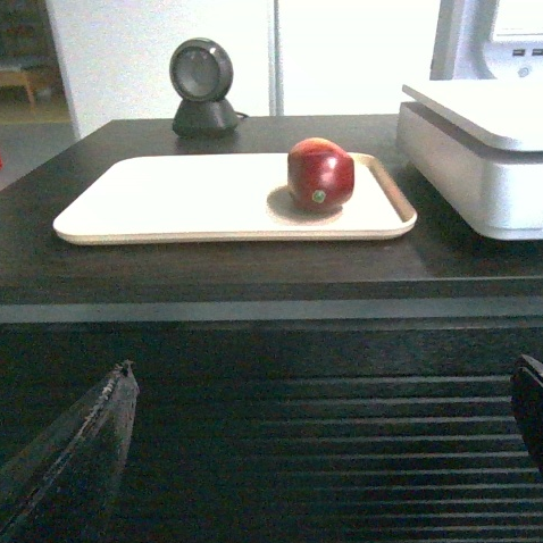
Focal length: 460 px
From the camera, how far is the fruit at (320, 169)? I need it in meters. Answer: From where the picture was taken, the fruit at (320, 169) is about 0.379 m away.
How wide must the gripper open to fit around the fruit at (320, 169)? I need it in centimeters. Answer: From the image, the width of the fruit at (320, 169) is estimated at 5.7 cm.
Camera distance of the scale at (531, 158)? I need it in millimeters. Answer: The range from the camera to the scale at (531, 158) is 305 mm.
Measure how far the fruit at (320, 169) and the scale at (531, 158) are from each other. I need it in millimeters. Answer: The real-world distance between the fruit at (320, 169) and the scale at (531, 158) is approximately 154 mm.
